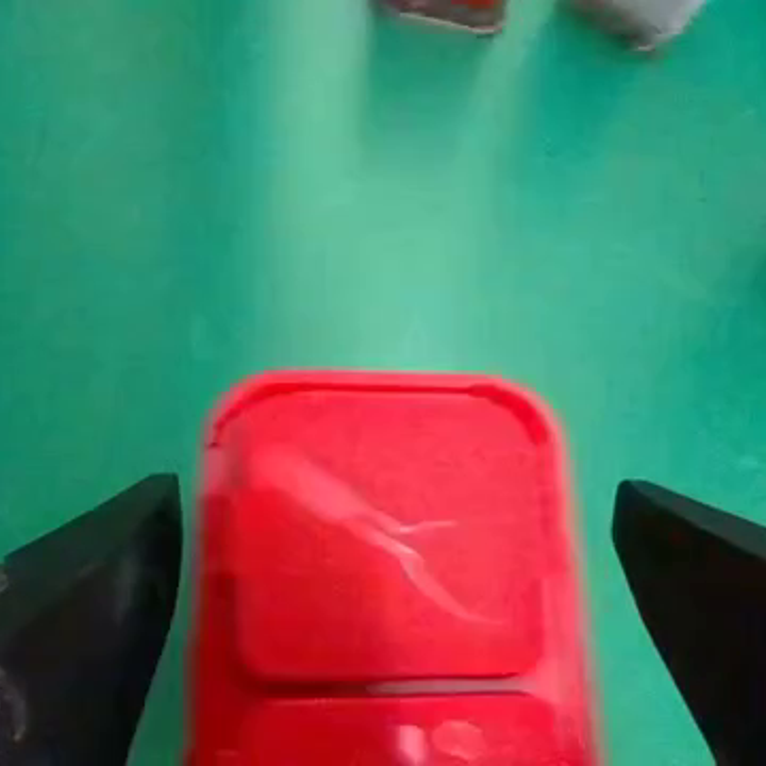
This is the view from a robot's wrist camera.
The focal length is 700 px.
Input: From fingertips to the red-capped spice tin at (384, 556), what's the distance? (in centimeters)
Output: 2.5
